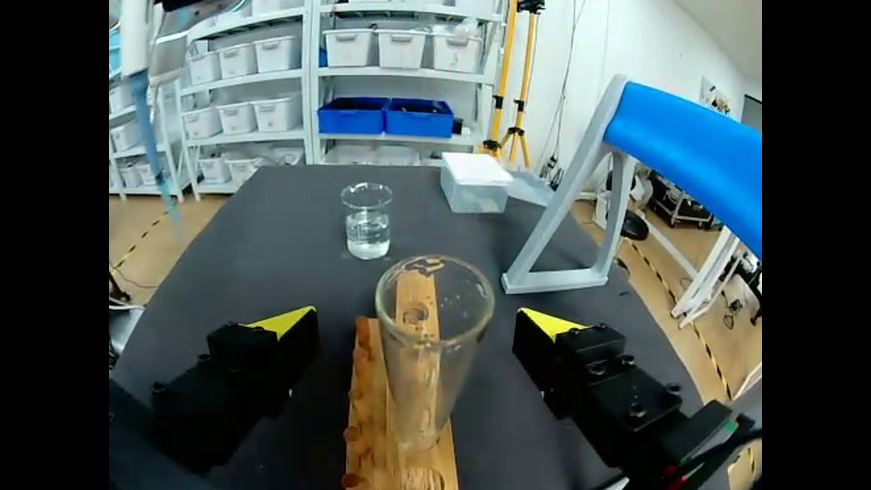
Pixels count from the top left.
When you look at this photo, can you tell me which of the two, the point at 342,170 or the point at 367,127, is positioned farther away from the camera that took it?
The point at 367,127.

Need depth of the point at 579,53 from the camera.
1.80 m.

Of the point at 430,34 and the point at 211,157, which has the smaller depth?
The point at 430,34.

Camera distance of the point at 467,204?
0.47 m.

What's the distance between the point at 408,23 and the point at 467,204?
1.86 m.

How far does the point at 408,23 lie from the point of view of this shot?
1.52 m.

